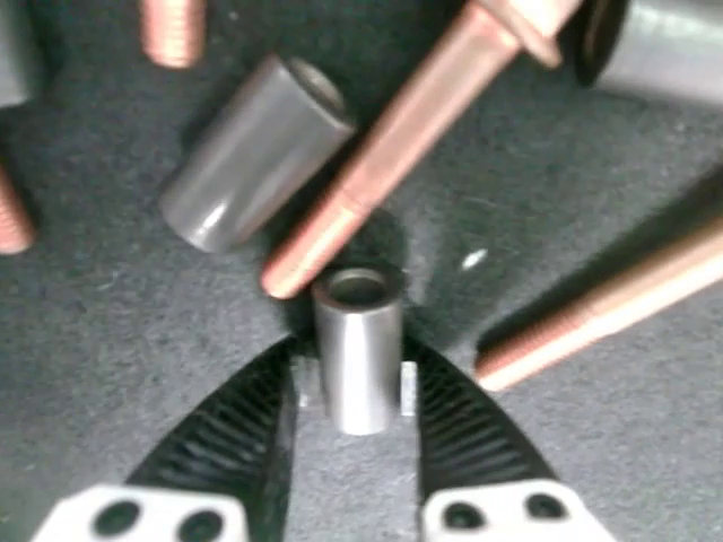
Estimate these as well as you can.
The range from the camera to the spot at (x=660, y=213) is 10 centimetres.
Judging by eye, the spot at (x=488, y=408) is 10 centimetres from the camera.
The spot at (x=488, y=408) lies at a distance from the spot at (x=424, y=59) of about 7 centimetres.
Along the camera's viewing axis, the spot at (x=254, y=57) is 9 centimetres out.
Measured point to point, the spot at (x=254, y=57) and the spot at (x=200, y=71) are 1 centimetre apart.
Judging by eye, the spot at (x=424, y=59) is 8 centimetres from the camera.
